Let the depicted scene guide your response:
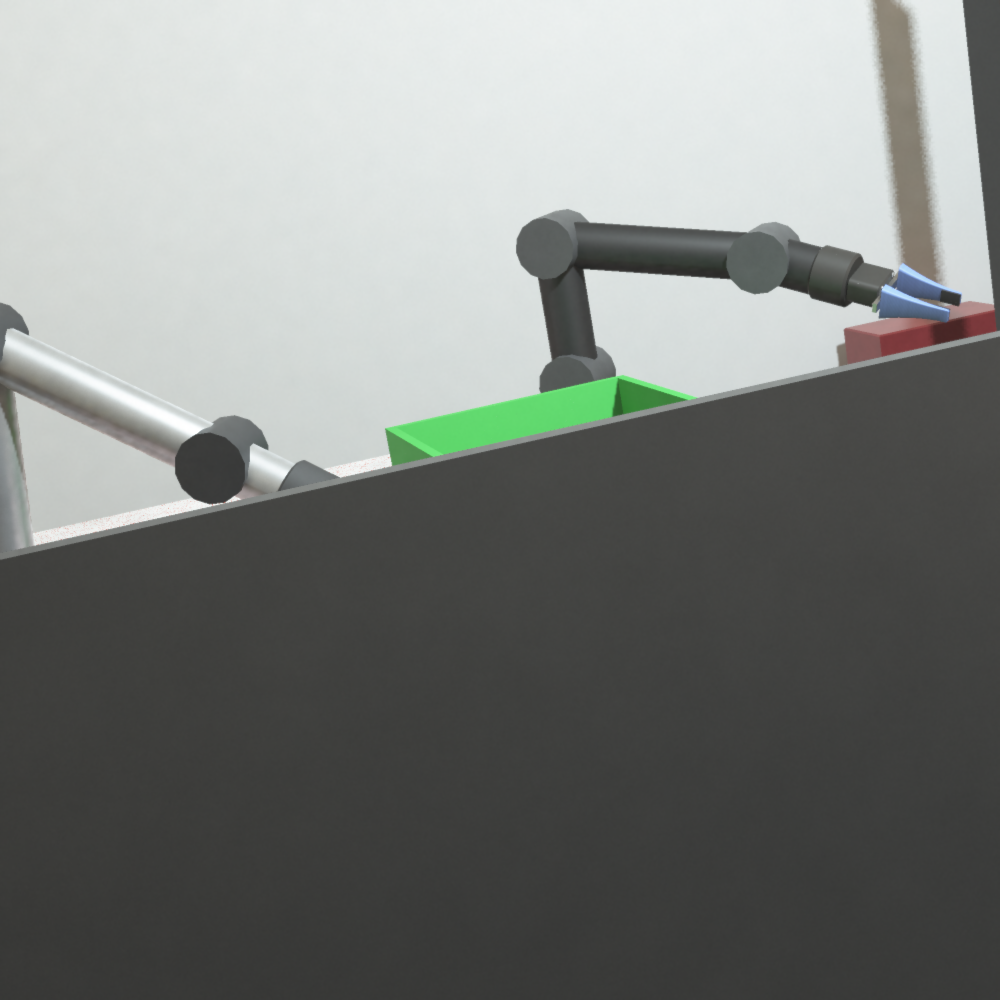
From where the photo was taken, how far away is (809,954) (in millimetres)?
1367

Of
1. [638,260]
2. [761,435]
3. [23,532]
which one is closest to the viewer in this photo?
[761,435]

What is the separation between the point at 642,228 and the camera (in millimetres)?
2206

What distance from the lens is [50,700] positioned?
1.18m

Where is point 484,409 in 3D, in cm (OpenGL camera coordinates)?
(-1.8, 10.6, -208.2)

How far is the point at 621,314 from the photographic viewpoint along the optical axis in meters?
4.31

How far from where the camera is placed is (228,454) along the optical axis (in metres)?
1.66

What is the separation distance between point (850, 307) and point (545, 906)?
322.4 cm

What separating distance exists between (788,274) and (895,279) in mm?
127

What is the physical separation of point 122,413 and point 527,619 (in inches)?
22.93

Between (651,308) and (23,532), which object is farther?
(651,308)

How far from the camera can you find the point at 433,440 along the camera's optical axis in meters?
2.07

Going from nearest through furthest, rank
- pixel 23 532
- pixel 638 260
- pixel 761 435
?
pixel 761 435, pixel 23 532, pixel 638 260

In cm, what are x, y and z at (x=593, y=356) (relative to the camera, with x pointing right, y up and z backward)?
(11.9, 18.3, -226.5)

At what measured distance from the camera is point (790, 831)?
1.34 metres

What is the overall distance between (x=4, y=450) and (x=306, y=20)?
2.67 metres

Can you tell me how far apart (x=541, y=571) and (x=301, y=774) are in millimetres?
219

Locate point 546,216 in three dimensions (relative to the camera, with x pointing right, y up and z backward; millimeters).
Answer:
(58, 354, -2217)

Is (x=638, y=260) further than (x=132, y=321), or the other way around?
(x=132, y=321)

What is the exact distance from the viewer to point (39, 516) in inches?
172.91

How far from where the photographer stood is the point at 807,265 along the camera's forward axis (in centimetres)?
213.5

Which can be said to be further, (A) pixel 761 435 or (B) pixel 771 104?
(B) pixel 771 104

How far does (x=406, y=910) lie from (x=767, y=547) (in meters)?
0.37
